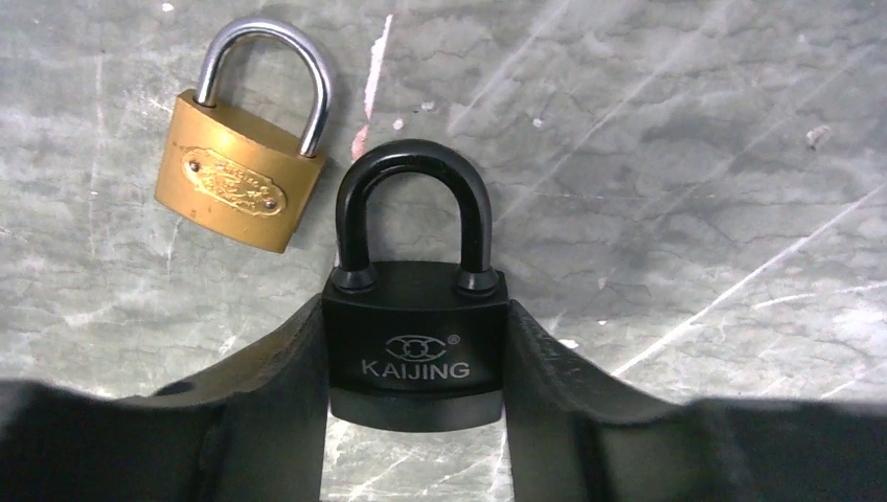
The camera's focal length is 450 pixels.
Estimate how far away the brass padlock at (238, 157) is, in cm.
11.6
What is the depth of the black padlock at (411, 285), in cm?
12.8
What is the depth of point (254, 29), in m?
0.103
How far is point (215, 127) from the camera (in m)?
0.107
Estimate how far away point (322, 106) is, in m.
0.110
